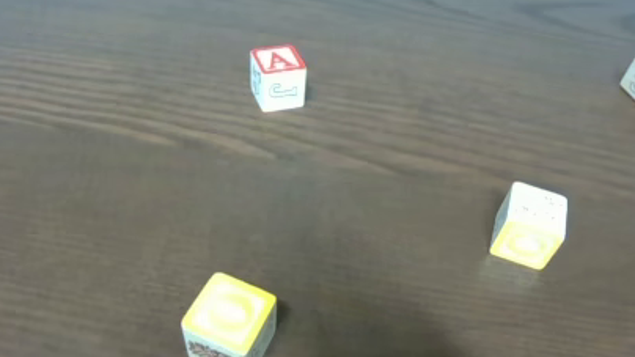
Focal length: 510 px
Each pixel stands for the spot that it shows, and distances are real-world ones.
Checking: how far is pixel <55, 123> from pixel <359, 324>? Approximately 22.7 cm
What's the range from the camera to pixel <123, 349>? Approximately 22.2 cm
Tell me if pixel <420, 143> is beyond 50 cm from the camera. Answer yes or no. No
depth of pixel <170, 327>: Approximately 23.1 cm
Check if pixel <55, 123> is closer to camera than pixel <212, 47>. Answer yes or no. Yes
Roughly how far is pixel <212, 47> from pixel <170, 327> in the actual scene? Approximately 23.6 cm
